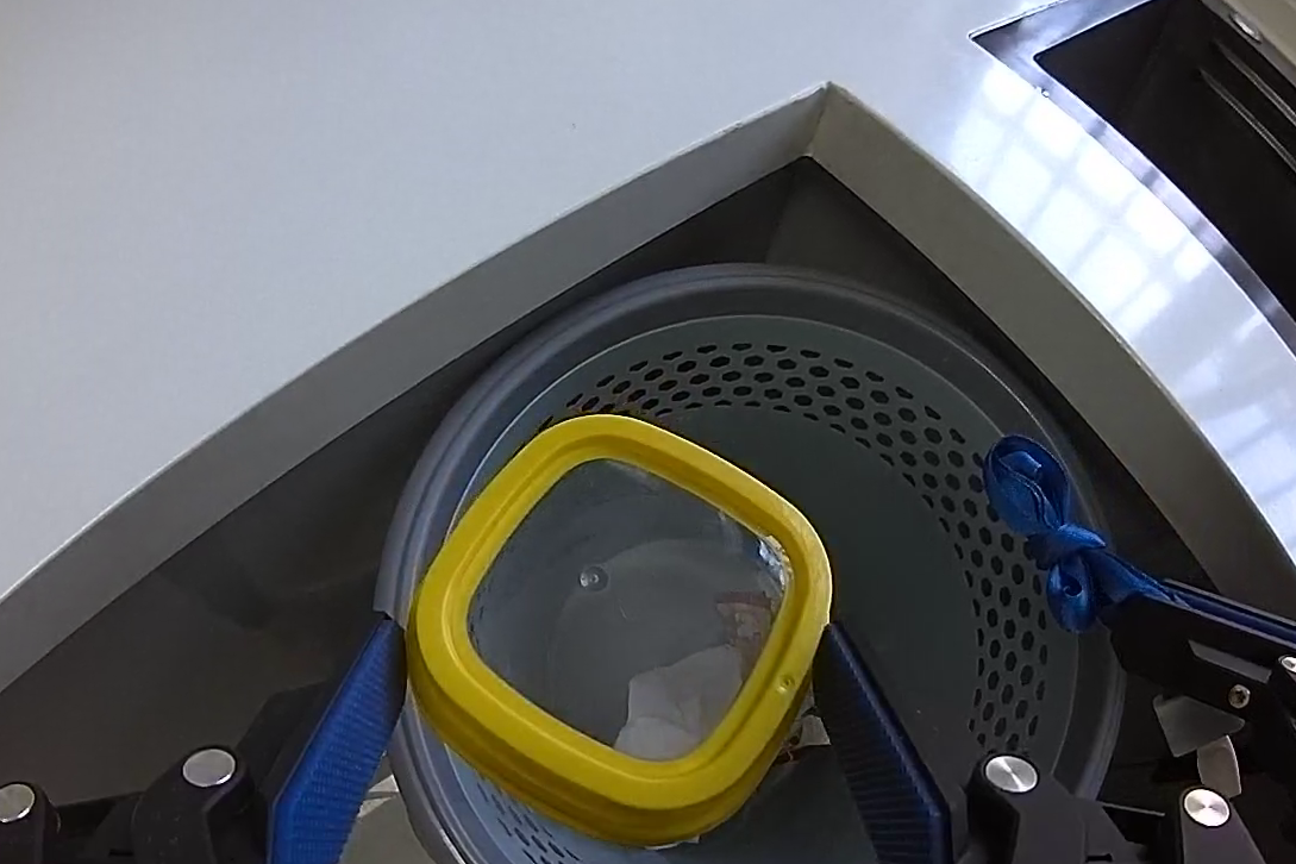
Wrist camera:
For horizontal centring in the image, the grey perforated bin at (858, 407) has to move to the left.
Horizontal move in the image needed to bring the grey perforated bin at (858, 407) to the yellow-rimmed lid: left.
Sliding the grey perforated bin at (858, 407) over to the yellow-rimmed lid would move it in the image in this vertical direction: down.
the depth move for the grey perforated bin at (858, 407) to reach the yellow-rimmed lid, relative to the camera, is closer
